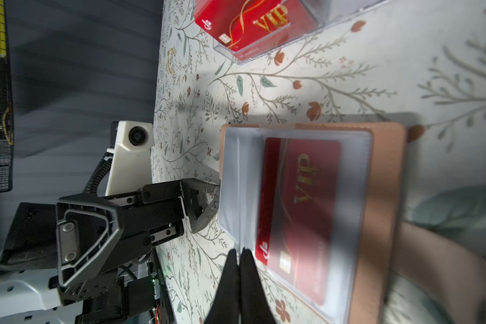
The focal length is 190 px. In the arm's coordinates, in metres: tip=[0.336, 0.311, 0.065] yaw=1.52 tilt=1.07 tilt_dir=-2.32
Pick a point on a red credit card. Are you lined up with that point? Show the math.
Red credit card: pixel (298, 210)
Going straight down, the gripper lands at: (292, 243)
Error right in the picture ≈ 0.006 m
Error up in the picture ≈ 0.019 m
Picture right, in the arm's axes = (cos(yaw), sin(yaw)) = (cos(1.52), sin(1.52)) = (0.051, 0.999)
Picture up, in the arm's axes = (-sin(yaw), cos(yaw)) = (-0.999, 0.051)
Move = error right · picture right + error up · picture up = 0.006 · (0.051, 0.999) + 0.019 · (-0.999, 0.051) = (-0.019, 0.007) m
New position = tip + move = (0.336, 0.311) + (-0.019, 0.007) = (0.317, 0.318) m
Distance to move = √((-0.019)² + 0.007²) = 0.02025 m
Lined up (within 0.02 m)? 0.02025 ≥ 0.02, so no
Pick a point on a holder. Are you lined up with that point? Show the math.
Holder: pixel (384, 193)
Going straight down, the gripper lands at: (292, 243)
Error right in the picture ≈ 0.051 m
Error up in the picture ≈ 0.032 m
Picture right, in the arm's axes = (cos(yaw), sin(yaw)) = (cos(1.52), sin(1.52)) = (0.051, 0.999)
Picture up, in the arm's axes = (-sin(yaw), cos(yaw)) = (-0.999, 0.051)
Move = error right · picture right + error up · picture up = 0.051 · (0.051, 0.999) + 0.032 · (-0.999, 0.051) = (-0.029, 0.053) m
New position = tip + move = (0.336, 0.311) + (-0.029, 0.053) = (0.307, 0.364) m
Distance to move = √((-0.029)² + 0.053²) = 0.060 m
Lined up (within 0.02 m)? 0.060 ≥ 0.02, so no
